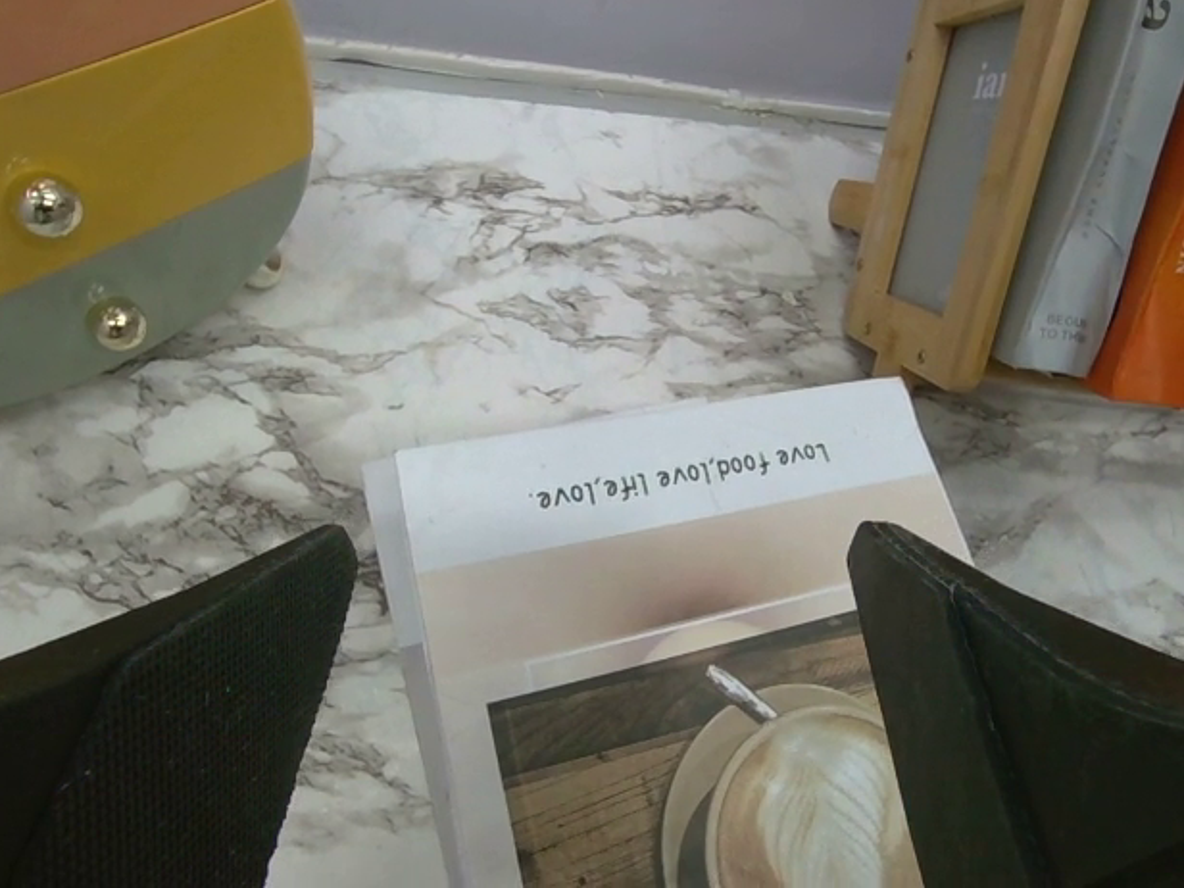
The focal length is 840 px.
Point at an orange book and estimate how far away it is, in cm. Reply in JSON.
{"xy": [1158, 341], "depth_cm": 34.4}
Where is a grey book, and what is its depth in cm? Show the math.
Pixel: (1090, 168)
Edge pixels: (1049, 145), (1152, 177)
Size in the image = √((1152 - 1049)² + (177 - 145)²) = 108 px
True size ≈ 4.2 cm
Depth = focal length · true size / size in the image = 840 · 4.2 / 108 = 32.7 cm
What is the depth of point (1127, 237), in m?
0.346
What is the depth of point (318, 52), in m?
0.535
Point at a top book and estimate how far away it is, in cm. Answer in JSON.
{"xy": [614, 550], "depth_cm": 21.8}
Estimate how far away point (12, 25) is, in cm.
25.3
